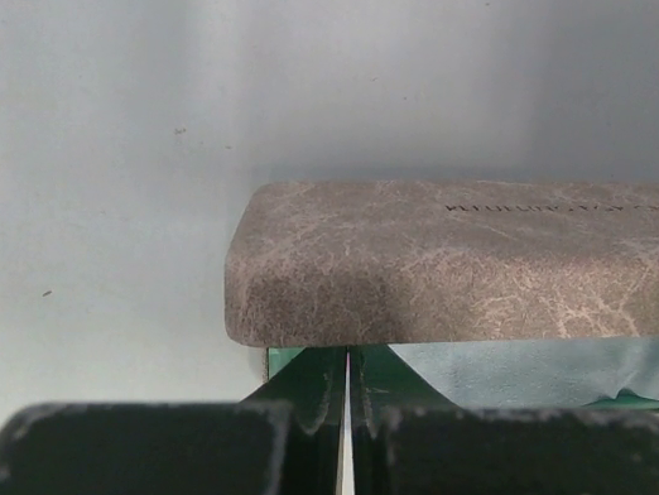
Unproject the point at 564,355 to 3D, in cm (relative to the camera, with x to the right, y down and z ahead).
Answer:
(8.5, 3.9, 17.3)

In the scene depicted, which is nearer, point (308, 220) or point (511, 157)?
point (308, 220)

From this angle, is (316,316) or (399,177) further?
(399,177)

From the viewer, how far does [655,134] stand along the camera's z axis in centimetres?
16.7

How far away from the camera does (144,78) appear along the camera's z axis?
0.159m

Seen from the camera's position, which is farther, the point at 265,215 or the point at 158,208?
the point at 158,208

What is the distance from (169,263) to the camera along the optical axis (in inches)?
6.65

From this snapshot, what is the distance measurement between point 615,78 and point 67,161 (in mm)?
185

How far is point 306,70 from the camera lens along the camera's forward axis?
0.160 metres

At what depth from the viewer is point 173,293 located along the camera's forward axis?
0.171 m

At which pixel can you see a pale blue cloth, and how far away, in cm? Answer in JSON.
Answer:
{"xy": [539, 374], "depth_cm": 17.4}

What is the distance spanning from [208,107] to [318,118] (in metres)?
0.036

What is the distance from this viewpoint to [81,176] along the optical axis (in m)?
0.163

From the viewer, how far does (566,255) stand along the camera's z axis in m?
0.087

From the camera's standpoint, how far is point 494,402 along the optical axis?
17.1cm

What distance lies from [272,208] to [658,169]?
144 mm

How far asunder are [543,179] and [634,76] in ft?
0.154

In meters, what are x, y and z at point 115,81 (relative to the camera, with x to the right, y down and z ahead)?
(-0.068, -0.053, 0.159)
